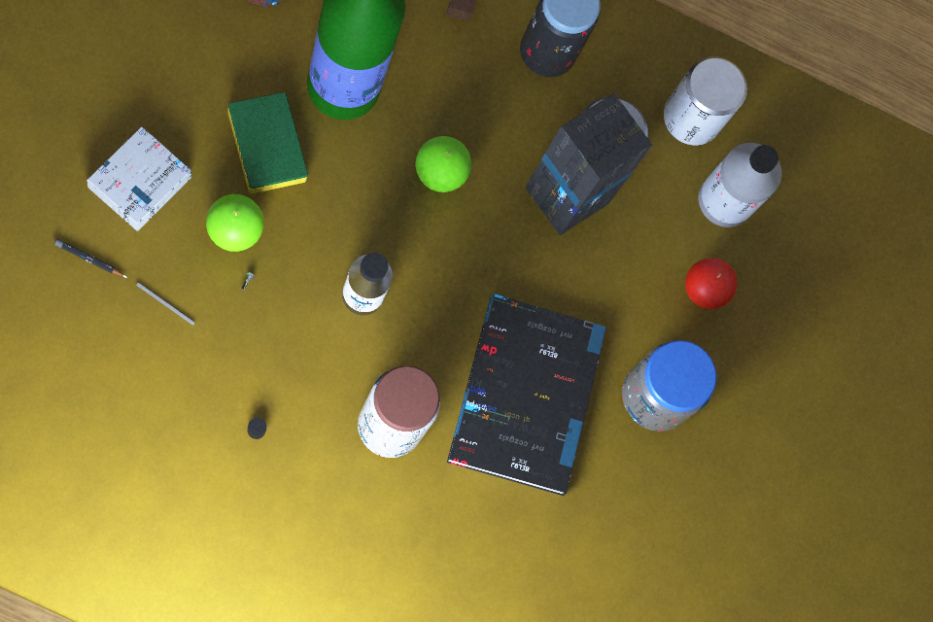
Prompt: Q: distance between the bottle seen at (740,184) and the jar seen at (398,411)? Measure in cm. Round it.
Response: 49 cm.

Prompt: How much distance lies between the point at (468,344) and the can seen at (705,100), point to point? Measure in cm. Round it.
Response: 40 cm.

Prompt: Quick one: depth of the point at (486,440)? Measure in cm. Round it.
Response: 212 cm.

